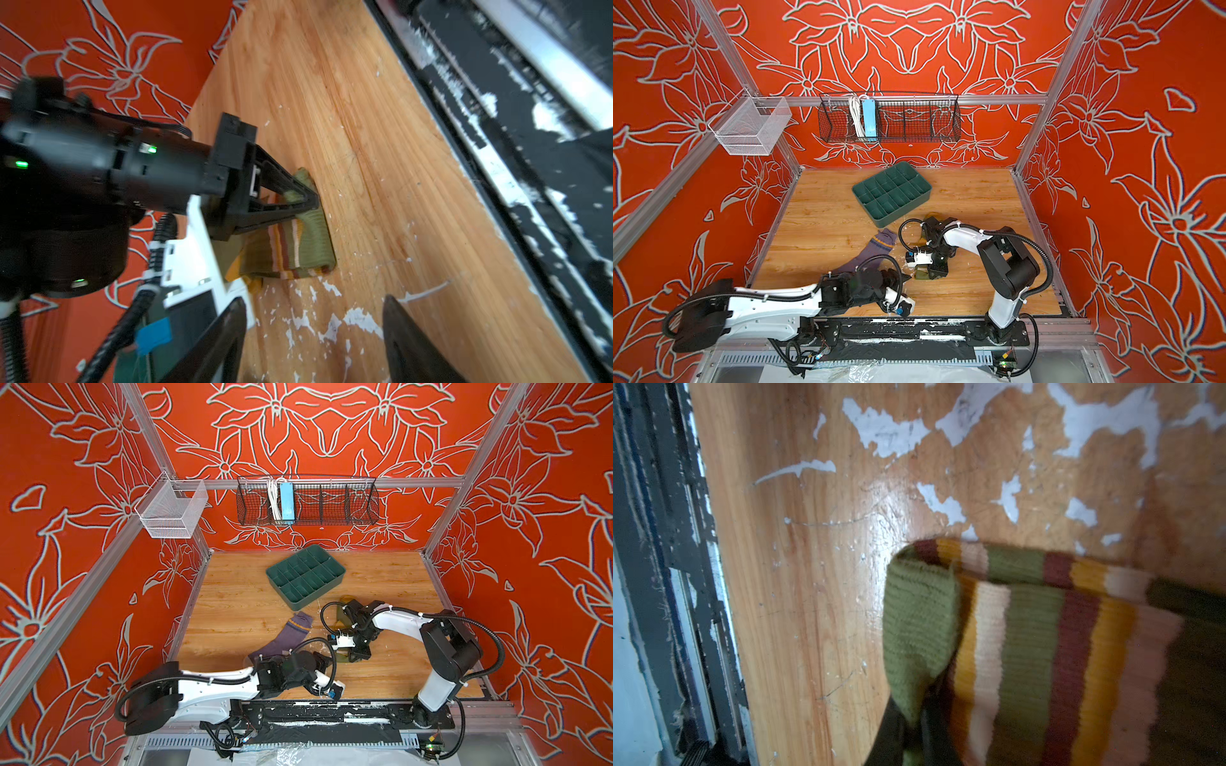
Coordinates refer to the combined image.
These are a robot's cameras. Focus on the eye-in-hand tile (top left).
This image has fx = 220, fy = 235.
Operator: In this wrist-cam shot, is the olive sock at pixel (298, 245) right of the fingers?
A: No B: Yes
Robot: A: No
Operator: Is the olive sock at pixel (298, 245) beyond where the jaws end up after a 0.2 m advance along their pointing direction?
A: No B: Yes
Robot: A: No
